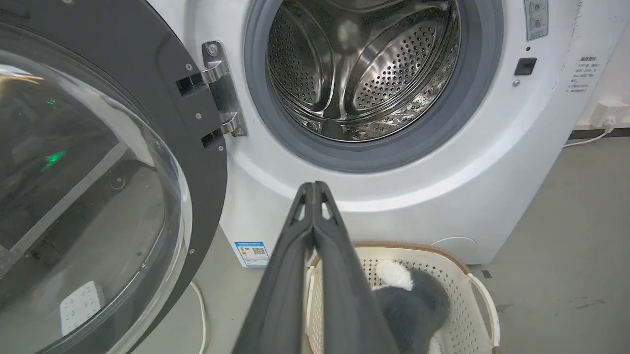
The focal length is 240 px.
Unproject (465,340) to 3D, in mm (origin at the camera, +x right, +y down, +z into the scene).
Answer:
(268, 296, 400)

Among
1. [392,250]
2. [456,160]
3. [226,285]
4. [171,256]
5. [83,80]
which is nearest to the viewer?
[83,80]

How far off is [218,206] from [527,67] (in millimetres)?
474

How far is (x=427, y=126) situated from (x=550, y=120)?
0.162m

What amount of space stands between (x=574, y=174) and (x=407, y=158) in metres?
0.815

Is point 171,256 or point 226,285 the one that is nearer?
point 171,256

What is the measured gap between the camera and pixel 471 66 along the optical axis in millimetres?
325

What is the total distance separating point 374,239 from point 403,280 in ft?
0.311

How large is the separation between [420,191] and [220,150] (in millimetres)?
350

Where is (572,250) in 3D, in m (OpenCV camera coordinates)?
(0.670, 0.207, 0.575)

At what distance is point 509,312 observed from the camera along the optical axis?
0.494 metres

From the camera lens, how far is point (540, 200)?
2.310ft

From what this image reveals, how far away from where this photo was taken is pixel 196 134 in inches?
12.06

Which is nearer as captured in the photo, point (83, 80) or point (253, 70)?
point (83, 80)

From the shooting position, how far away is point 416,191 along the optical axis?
444 millimetres

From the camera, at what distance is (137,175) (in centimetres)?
26.8

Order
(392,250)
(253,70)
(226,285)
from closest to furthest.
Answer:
(253,70) → (392,250) → (226,285)

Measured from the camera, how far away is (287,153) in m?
0.418

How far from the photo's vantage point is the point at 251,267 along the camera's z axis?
2.129 feet

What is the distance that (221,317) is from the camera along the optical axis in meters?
0.561

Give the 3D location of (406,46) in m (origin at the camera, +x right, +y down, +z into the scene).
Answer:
(0.206, -0.267, 0.513)

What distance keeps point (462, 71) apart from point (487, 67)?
0.040 m

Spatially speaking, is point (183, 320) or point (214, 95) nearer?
point (214, 95)
